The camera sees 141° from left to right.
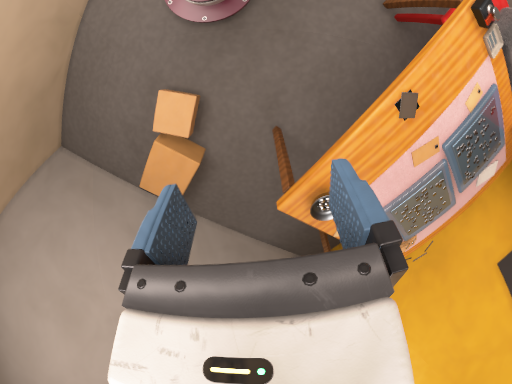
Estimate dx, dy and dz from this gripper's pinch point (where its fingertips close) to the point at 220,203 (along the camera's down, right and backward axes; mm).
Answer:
(106, -331, -1785)

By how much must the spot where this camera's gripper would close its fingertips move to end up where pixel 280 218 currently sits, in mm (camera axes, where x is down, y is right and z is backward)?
(264, 246, -1929)

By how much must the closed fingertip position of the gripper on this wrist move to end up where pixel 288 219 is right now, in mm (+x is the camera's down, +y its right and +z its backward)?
(277, 329, -1941)

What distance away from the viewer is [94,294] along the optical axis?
98.0cm

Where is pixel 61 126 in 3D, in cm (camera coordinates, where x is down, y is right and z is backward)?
(-61.4, -182.2, -126.7)

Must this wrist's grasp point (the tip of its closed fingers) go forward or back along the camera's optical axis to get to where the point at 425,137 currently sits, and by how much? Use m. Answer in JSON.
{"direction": "forward", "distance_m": 0.488}

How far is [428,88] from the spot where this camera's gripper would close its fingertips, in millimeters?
804

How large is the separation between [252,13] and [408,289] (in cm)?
244.5

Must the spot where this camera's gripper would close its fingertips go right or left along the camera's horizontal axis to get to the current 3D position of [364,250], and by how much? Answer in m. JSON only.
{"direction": "right", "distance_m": 0.036}

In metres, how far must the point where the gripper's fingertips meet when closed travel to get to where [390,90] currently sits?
0.699

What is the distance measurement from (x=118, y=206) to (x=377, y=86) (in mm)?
2263

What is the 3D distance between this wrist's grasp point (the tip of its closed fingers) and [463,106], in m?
1.008

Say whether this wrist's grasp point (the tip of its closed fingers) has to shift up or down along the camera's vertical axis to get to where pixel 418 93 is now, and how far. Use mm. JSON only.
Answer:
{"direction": "up", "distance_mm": 347}

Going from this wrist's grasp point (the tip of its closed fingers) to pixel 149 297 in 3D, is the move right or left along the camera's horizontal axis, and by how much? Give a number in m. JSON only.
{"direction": "left", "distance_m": 0.038}

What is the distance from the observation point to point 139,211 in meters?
1.635

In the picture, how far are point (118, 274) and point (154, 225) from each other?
1.551 meters

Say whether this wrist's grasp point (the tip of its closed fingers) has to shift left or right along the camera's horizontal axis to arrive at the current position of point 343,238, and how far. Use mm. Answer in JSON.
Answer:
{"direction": "right", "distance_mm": 48}

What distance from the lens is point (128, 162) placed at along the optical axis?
62.42 inches

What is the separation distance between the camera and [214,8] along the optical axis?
0.841 metres

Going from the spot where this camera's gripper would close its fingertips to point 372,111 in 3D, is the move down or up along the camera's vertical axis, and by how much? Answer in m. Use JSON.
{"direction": "up", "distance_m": 0.274}
